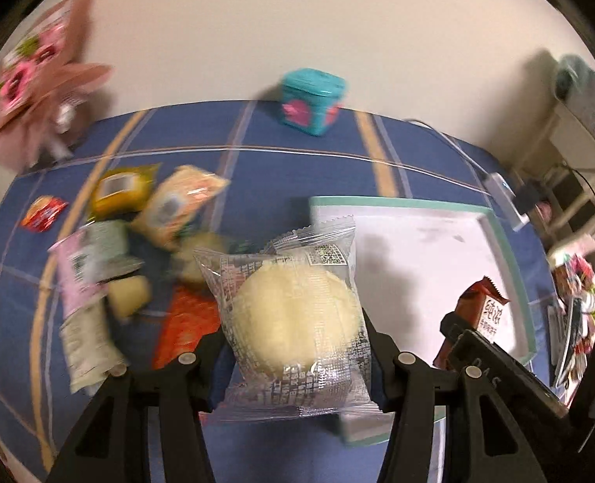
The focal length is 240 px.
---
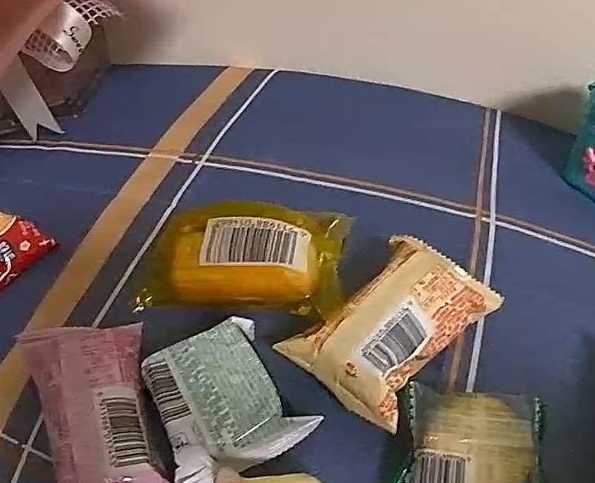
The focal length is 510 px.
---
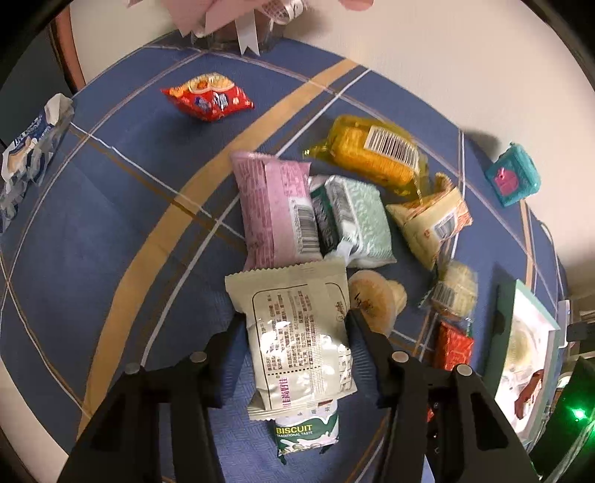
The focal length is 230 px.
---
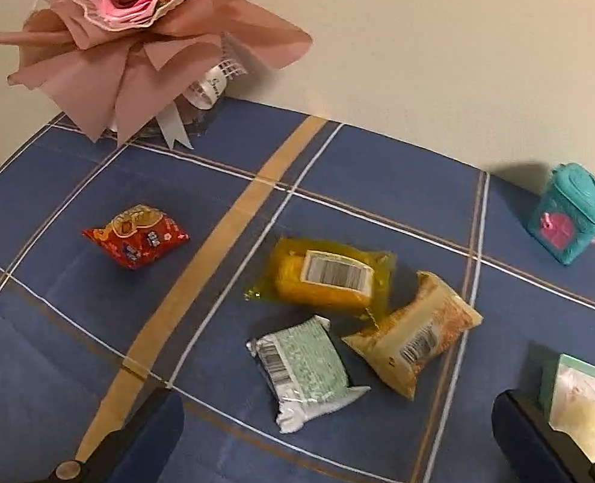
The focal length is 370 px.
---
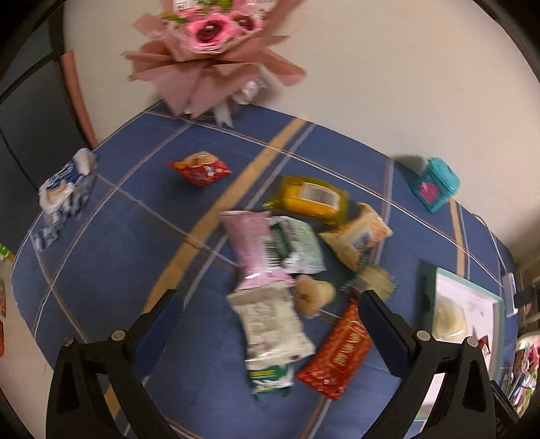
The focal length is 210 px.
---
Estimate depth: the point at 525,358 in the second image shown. 24.5 centimetres
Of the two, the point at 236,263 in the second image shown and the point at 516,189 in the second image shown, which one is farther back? the point at 516,189 in the second image shown
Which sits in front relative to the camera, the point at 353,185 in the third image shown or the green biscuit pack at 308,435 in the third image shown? the green biscuit pack at 308,435 in the third image shown
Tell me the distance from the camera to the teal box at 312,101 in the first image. 28.7 centimetres
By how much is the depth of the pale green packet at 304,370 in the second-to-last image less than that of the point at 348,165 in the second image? 11.7 centimetres
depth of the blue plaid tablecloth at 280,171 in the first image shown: 28.9 centimetres
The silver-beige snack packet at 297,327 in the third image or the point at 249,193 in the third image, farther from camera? the point at 249,193 in the third image
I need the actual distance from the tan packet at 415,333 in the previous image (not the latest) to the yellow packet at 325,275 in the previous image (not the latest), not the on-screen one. 7.6 centimetres
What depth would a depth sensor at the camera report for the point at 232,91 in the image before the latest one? 50.4 centimetres
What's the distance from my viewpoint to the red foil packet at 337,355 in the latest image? 19.4 centimetres
